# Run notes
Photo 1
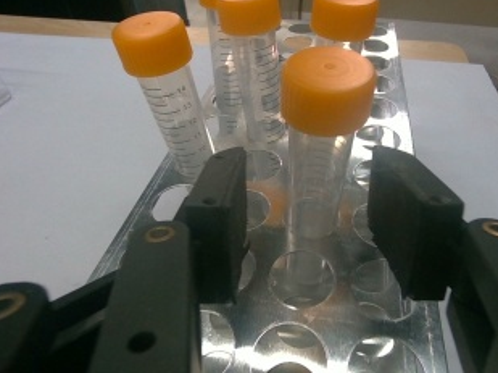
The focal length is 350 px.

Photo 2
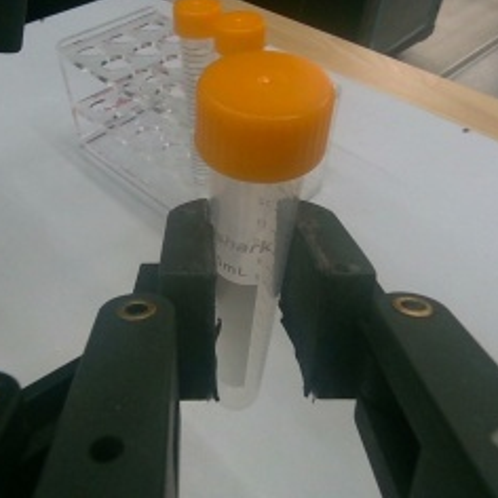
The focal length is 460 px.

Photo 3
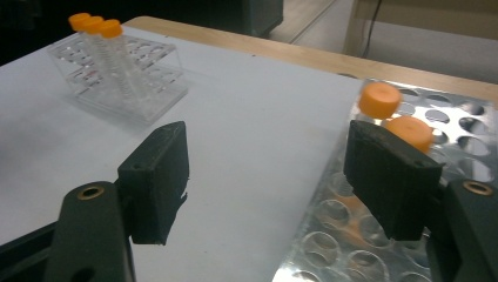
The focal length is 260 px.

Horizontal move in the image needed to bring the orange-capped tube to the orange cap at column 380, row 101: right.
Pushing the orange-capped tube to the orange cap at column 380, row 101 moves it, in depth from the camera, closer
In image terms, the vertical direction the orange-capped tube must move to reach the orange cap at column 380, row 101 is down.
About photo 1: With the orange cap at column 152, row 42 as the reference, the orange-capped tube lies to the right in the picture.
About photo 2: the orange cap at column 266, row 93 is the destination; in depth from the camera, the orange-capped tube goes closer
